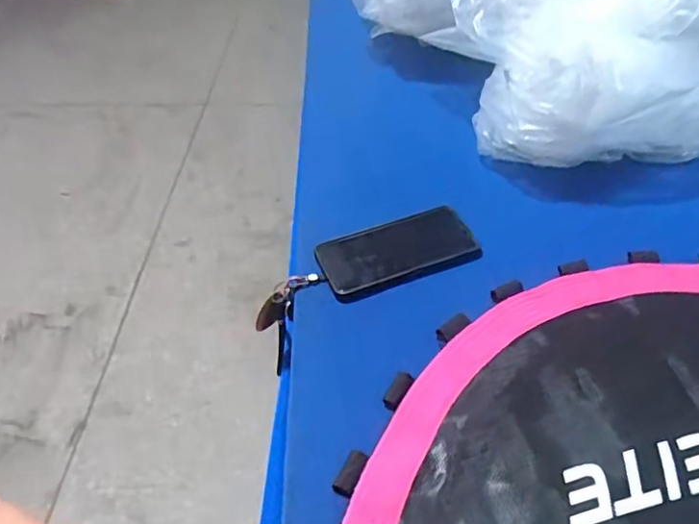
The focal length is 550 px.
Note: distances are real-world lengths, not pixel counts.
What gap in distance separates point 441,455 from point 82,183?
1911 mm

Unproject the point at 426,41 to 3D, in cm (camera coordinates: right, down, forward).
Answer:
(11.2, -31.7, 78.4)

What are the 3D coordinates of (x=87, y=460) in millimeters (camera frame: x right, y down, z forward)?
(-555, 422, 1241)

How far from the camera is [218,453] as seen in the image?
48.52 inches

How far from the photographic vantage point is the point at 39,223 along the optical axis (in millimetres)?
1884

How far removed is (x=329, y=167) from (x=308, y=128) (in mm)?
79

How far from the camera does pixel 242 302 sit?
5.230ft

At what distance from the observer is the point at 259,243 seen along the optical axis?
1.725 meters

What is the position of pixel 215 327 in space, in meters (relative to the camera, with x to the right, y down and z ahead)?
(-0.349, 0.172, 1.503)

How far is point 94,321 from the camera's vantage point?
60.49 inches

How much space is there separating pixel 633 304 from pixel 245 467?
93.1cm

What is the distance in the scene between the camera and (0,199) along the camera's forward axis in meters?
2.038

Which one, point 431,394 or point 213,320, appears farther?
point 213,320

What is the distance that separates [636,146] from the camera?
2.059 ft

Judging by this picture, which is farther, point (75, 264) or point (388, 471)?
point (75, 264)

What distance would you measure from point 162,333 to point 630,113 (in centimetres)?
124.1

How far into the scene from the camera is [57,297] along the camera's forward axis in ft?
5.314

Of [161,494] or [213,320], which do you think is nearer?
[161,494]

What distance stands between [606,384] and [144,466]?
105.5 centimetres

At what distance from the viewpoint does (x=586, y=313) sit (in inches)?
20.55

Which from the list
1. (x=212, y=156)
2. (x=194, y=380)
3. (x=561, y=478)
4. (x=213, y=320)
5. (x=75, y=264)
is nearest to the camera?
(x=561, y=478)

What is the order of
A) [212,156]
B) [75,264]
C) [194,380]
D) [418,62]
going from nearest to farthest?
[418,62] < [194,380] < [75,264] < [212,156]

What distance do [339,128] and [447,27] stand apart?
0.903ft
